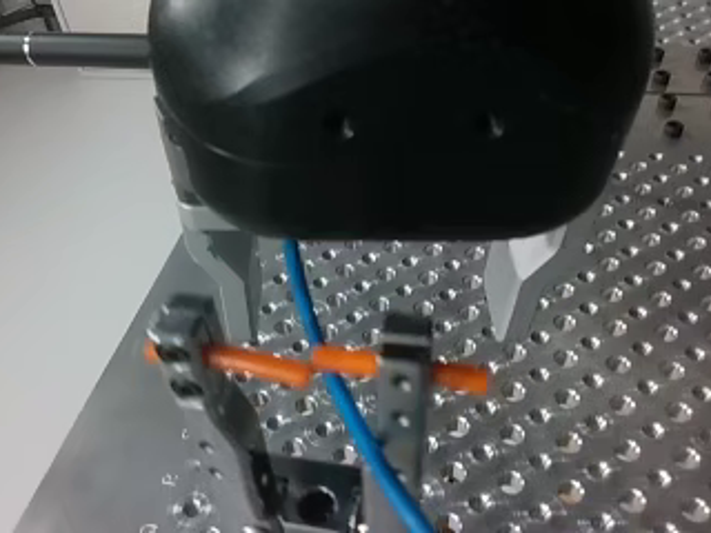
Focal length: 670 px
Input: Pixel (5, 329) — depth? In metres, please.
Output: 1.30 metres
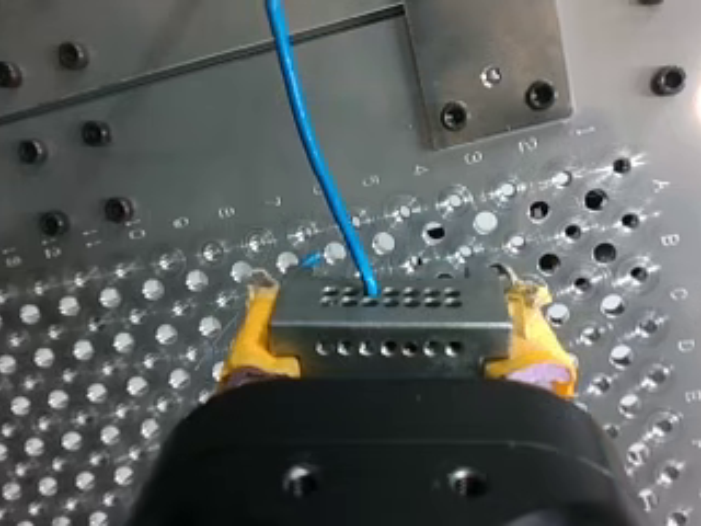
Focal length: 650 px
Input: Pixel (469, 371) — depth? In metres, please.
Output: 0.12 metres
